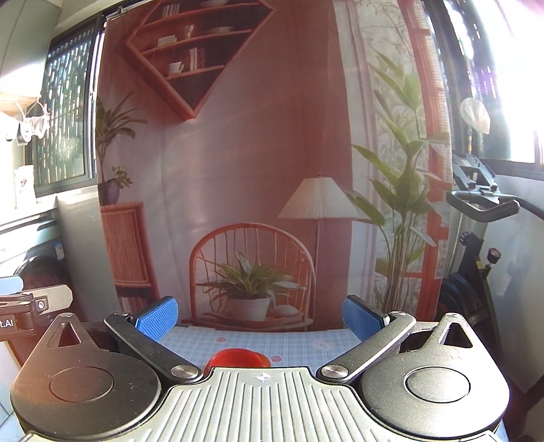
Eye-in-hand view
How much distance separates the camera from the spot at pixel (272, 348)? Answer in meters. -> 0.667
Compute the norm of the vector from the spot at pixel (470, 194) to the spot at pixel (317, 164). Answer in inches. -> 20.7
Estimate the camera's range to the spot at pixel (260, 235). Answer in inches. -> 30.6
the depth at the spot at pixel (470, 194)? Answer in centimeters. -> 60.6
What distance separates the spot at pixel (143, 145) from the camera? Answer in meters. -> 0.733
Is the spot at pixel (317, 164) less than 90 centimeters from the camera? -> Yes.
